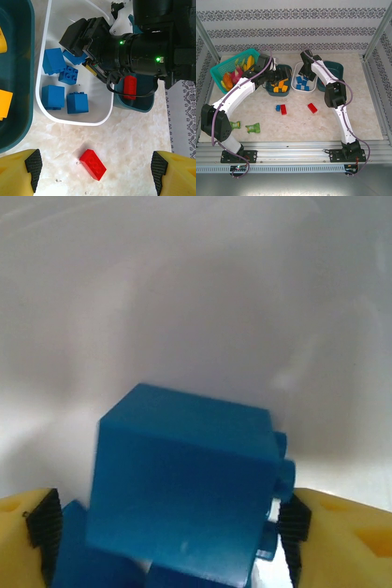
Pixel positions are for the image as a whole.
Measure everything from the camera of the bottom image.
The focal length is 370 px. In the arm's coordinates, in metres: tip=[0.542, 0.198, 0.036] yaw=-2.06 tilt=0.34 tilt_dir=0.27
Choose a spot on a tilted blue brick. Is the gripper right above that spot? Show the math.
Tilted blue brick: pixel (183, 499)
Going straight down, the gripper lands at: (171, 506)
Offset right in the picture: about 0.006 m
Offset up in the picture: about 0.011 m
Picture right, in the arm's axes = (cos(yaw), sin(yaw)) = (cos(-2.06), sin(-2.06)) = (-0.470, -0.883)
Picture up, in the arm's axes = (-sin(yaw), cos(yaw)) = (0.883, -0.470)
Move = offset right * picture right + offset up * picture up = 0.006 * (-0.470, -0.883) + 0.011 * (0.883, -0.470) = (0.007, -0.010) m
Target = tip + move = (0.542, 0.198) + (0.007, -0.010) = (0.549, 0.188) m
Length of the move = sqrt(0.007^2 + (-0.010)^2) = 0.012 m
Lined up (within 0.02 m)? 0.012 < 0.02, so yes
